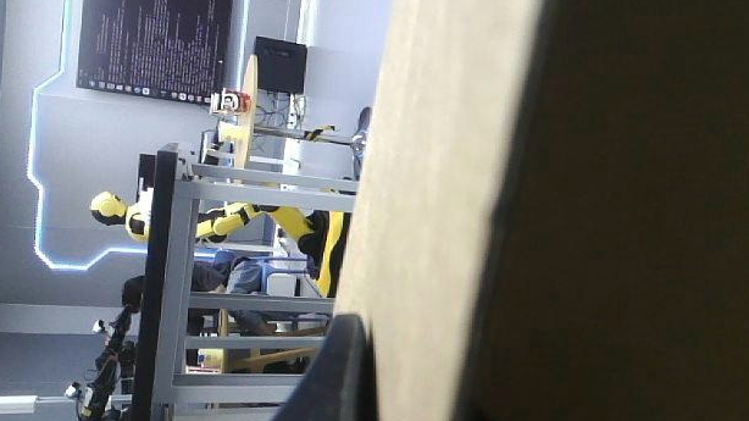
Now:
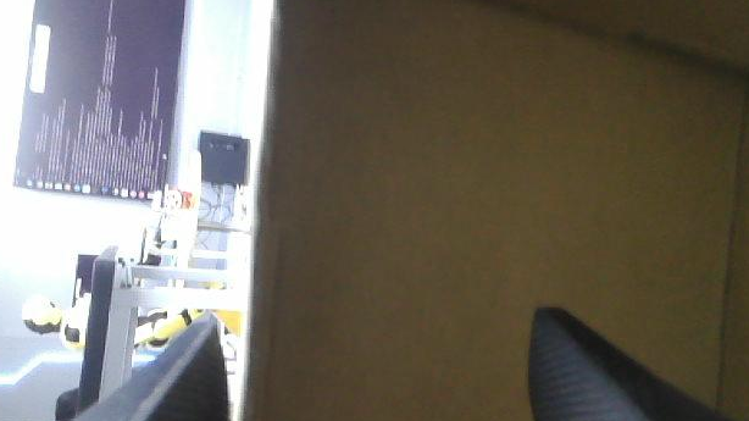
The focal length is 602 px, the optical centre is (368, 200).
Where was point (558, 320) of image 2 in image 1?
on the gripper
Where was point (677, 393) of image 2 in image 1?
on the gripper
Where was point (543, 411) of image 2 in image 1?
on the gripper
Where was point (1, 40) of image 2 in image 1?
out of view
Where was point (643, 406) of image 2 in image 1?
on the gripper
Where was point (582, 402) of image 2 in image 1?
on the gripper
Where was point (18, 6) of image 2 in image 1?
out of view
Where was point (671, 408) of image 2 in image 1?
on the gripper
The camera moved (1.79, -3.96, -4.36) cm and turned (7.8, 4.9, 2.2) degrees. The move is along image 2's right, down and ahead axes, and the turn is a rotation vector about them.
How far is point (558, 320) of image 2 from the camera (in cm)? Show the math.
Same point in image 1: it moves with the camera, so can't triangulate
Depth by eye ~ 10.9 cm
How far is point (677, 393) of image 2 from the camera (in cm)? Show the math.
Same point in image 1: it moves with the camera, so can't triangulate
Depth by eye ~ 8.5 cm
